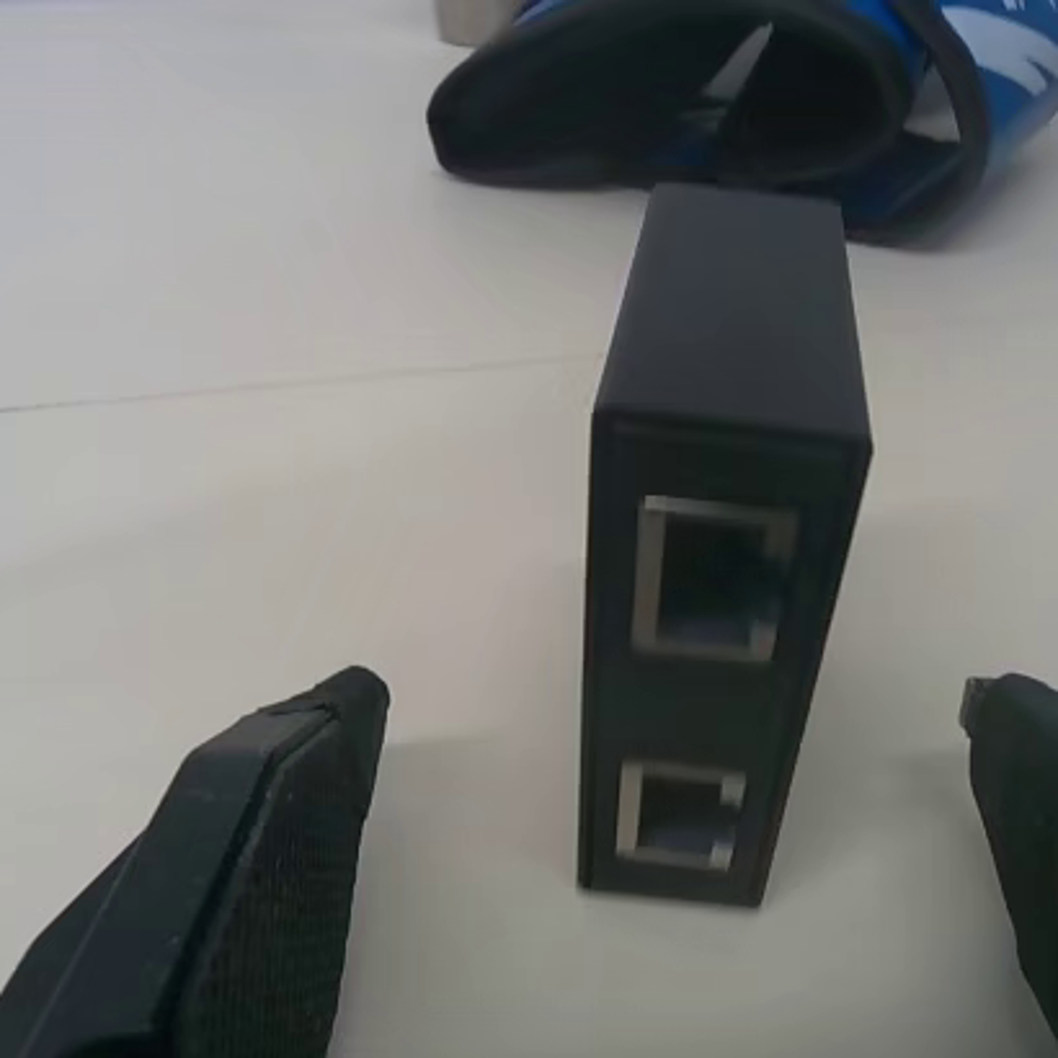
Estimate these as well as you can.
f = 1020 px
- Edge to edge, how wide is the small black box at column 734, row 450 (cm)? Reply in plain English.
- Somewhere near 1.9 cm.
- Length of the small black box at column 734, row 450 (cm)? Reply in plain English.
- Somewhere around 7.4 cm.
